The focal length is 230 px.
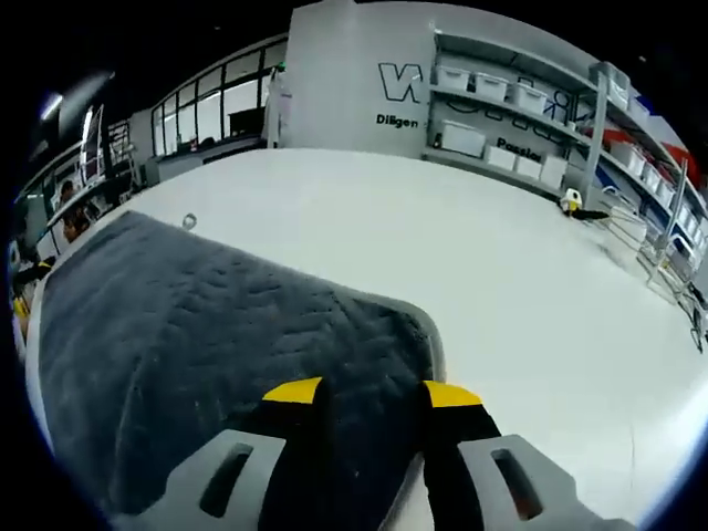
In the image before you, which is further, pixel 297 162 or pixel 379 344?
pixel 297 162

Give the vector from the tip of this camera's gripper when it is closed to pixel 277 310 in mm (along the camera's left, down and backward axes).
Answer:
(72, -32, -21)

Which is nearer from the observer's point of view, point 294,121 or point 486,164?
point 486,164

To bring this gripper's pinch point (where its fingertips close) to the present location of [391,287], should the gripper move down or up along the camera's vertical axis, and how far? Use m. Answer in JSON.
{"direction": "up", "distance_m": 0.046}

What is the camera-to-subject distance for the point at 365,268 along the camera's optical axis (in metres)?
0.215

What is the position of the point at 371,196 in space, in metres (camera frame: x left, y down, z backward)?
(-0.006, -0.134, -0.379)

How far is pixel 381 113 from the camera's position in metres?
2.074

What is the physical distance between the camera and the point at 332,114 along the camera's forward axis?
215.4cm

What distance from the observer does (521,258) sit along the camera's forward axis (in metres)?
0.259

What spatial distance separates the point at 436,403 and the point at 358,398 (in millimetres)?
37

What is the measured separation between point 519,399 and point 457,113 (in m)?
2.554

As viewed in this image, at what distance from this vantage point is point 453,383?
122mm

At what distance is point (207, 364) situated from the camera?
0.355ft

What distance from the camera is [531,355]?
0.461 ft

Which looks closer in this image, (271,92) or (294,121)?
(271,92)

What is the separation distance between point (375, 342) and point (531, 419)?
117mm

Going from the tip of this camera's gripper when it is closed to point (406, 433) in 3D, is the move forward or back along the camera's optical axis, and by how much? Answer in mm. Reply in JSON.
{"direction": "back", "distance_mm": 39}

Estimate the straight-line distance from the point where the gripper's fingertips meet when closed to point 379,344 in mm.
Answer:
17

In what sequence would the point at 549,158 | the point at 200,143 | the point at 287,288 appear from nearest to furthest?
the point at 287,288, the point at 549,158, the point at 200,143

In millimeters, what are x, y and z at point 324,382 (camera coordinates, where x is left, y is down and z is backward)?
(21, 53, -106)

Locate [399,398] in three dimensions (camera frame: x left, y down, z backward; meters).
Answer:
(-0.016, 0.060, -0.102)

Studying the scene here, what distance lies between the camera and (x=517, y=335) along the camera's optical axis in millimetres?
157

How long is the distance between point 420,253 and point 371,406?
0.579 feet

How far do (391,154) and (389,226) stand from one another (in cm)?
239.2

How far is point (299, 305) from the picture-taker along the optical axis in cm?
15.1

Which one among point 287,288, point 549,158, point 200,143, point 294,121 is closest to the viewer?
point 287,288

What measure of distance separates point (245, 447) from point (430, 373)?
0.315ft
